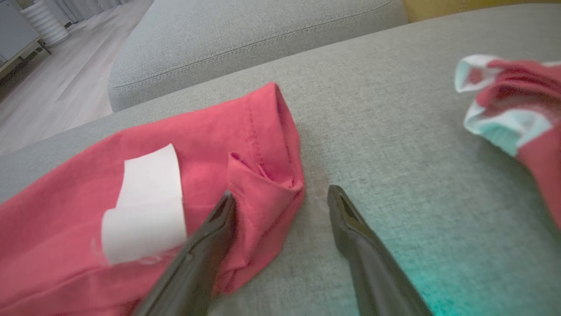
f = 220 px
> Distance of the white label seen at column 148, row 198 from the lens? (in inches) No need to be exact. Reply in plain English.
That's 4 inches.
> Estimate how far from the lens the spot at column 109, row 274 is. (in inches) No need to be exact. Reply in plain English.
About 3 inches.
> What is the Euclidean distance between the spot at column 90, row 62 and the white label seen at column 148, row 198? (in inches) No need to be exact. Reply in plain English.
That's roughly 83 inches.
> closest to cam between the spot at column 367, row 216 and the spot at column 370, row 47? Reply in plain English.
The spot at column 367, row 216 is closer to the camera.
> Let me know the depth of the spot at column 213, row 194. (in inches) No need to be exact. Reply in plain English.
I'd estimate 4 inches.
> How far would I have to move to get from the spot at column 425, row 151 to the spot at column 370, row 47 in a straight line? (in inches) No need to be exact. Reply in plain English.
Around 5 inches, point to point.
